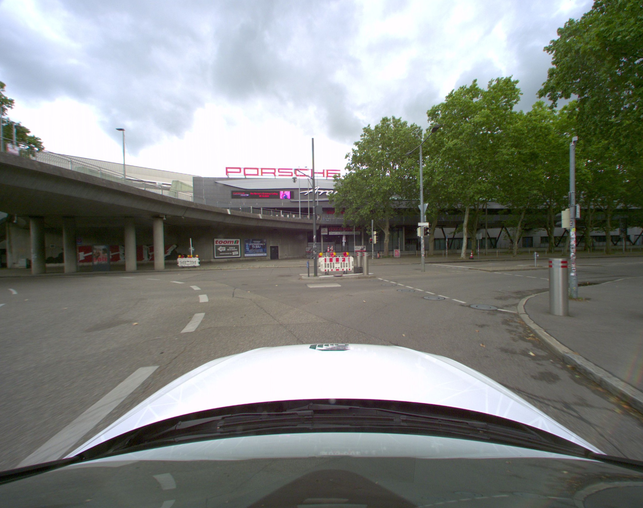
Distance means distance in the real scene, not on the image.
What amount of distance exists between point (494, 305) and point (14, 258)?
47785mm

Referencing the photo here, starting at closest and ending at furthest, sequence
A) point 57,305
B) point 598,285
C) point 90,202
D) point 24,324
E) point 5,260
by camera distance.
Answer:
point 24,324
point 57,305
point 598,285
point 90,202
point 5,260

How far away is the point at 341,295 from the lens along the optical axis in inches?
339

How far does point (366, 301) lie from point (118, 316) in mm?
6581

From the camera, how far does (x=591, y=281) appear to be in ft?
35.8

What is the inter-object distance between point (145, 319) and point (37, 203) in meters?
20.9

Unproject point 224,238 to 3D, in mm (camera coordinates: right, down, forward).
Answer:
(-14059, -1864, 33384)

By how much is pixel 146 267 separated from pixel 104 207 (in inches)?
398

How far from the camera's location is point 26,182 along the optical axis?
44.3ft

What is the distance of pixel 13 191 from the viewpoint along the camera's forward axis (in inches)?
561

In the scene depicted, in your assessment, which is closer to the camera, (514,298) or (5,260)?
(514,298)

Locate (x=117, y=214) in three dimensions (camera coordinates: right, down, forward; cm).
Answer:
(-1914, -345, 2208)

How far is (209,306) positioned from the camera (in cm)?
694

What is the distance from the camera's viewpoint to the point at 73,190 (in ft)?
51.0

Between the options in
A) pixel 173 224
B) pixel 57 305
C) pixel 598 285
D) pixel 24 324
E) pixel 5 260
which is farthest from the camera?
pixel 5 260

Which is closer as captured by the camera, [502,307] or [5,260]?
[502,307]

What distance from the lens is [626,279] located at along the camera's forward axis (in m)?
10.5

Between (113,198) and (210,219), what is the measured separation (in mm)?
9738

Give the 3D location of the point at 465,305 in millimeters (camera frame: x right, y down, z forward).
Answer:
(4016, 1495, 6938)

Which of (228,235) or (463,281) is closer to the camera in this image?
(463,281)

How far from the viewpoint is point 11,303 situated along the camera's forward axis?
25.5 feet

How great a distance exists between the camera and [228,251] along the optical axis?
1328 inches

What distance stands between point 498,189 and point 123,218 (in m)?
37.8
